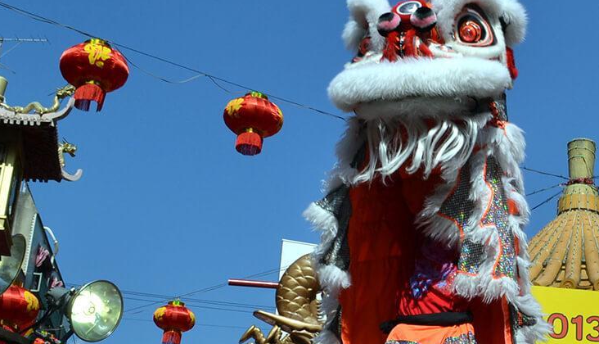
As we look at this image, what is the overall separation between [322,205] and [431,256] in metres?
0.64

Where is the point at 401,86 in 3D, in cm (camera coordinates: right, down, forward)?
(48, -40, 510)

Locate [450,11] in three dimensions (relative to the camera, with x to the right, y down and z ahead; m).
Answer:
(0.77, -0.82, 5.52)

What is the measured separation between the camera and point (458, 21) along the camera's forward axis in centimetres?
556

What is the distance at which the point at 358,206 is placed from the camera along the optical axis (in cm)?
570

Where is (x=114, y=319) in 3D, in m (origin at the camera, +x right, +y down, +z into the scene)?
(-2.72, 2.17, 15.94)

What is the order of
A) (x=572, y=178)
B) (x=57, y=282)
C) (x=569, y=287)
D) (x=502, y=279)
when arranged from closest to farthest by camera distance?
1. (x=502, y=279)
2. (x=569, y=287)
3. (x=572, y=178)
4. (x=57, y=282)

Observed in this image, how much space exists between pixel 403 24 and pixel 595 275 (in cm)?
688

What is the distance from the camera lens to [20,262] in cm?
1323

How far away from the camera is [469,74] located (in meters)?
5.07

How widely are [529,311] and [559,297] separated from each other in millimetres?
5166

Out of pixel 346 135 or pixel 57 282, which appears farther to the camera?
pixel 57 282

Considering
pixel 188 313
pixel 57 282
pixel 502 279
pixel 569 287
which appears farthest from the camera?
pixel 57 282

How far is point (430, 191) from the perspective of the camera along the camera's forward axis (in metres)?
5.41

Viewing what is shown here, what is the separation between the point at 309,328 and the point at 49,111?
11.1ft

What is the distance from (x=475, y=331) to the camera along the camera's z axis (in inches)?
210

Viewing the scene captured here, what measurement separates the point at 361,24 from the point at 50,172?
17.6 feet

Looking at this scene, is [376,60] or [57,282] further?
[57,282]

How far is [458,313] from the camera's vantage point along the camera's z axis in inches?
206

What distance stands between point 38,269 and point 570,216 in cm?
2664

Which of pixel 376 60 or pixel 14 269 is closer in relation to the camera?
pixel 376 60

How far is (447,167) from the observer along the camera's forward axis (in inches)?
205

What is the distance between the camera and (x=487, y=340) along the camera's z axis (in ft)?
17.5
